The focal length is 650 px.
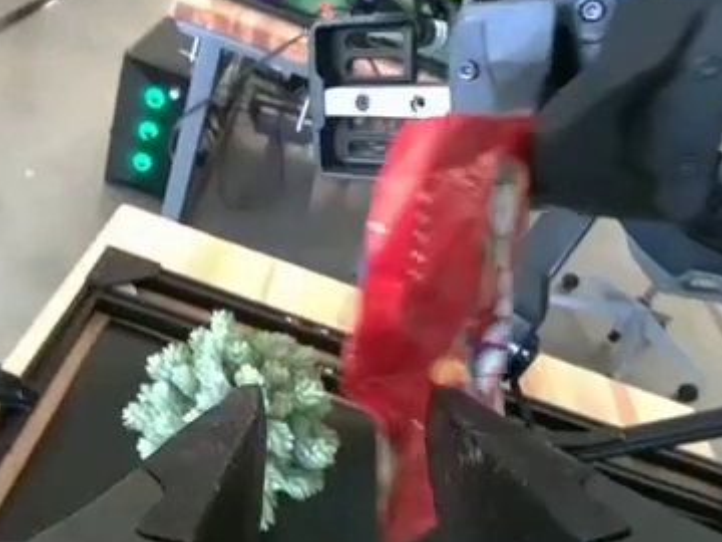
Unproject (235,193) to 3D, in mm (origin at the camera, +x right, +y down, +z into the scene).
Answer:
(-456, -277, 2327)

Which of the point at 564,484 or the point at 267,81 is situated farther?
the point at 267,81

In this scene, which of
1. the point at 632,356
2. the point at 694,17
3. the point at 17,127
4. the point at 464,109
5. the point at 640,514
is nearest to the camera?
the point at 640,514

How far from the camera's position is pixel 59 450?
1.579ft

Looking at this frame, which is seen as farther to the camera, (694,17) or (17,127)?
(17,127)

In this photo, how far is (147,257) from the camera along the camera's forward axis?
2.209 ft

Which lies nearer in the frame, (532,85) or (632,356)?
(532,85)

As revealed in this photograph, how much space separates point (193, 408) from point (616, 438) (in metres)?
0.446

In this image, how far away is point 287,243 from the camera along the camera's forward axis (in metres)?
2.217

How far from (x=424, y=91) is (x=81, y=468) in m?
0.409

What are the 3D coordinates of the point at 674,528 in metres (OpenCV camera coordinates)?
(0.030, 0.025, 0.064)

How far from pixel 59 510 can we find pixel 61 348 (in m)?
0.155

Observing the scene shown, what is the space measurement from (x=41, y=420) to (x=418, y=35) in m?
0.433

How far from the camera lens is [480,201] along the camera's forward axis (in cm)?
13.2

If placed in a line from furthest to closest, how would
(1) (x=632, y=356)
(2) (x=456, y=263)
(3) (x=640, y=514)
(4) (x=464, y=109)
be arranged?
(1) (x=632, y=356)
(4) (x=464, y=109)
(2) (x=456, y=263)
(3) (x=640, y=514)

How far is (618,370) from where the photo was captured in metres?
2.537

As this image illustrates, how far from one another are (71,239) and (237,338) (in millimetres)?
1720

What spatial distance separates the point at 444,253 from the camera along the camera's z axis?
0.419 feet

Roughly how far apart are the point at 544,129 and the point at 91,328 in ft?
1.760

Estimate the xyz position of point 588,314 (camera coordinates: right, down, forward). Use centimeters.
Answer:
(93.0, 18.2, 278.2)

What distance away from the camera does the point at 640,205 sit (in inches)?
7.22

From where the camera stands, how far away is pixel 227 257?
2.456ft

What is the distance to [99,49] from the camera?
307.1 cm
